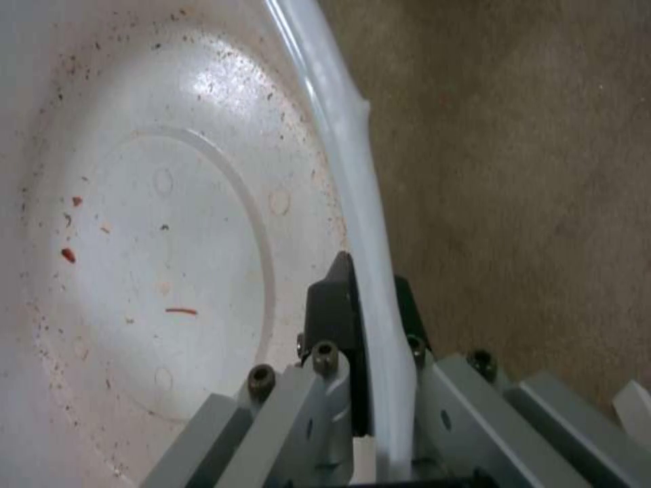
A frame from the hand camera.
Prompt: Estimate how far from the lens the white container seen at 150,231 is. Report lengths in cm.
Response: 17.9 cm or so.

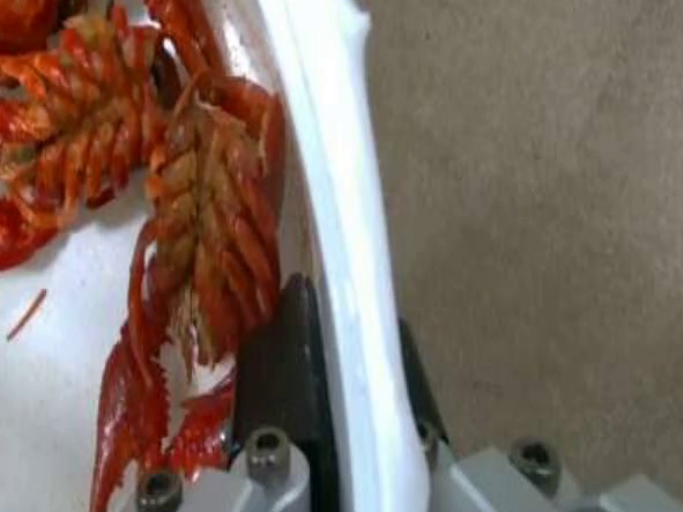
Prompt: Estimate how far from the lens pixel 410,246 is. Report lengths in cm.
Response: 74.0 cm or so.

